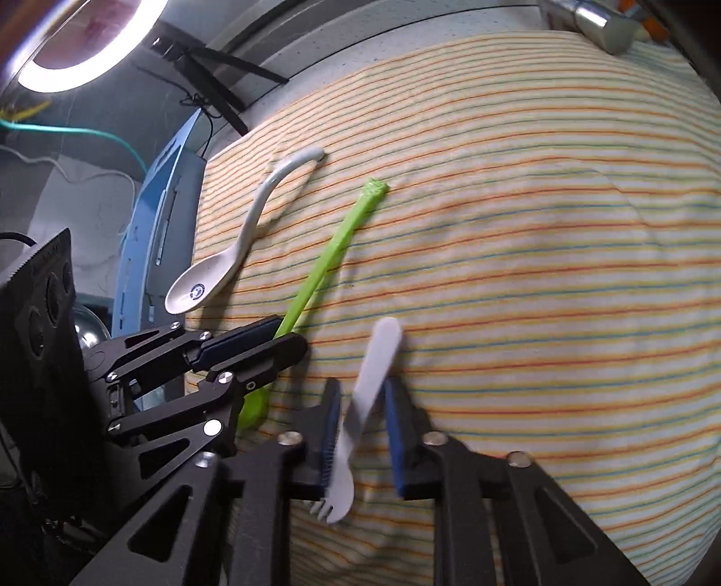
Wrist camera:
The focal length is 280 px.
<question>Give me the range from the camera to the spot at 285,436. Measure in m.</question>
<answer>Depth: 0.081 meters.</answer>
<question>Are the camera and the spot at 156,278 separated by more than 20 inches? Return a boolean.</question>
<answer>false</answer>
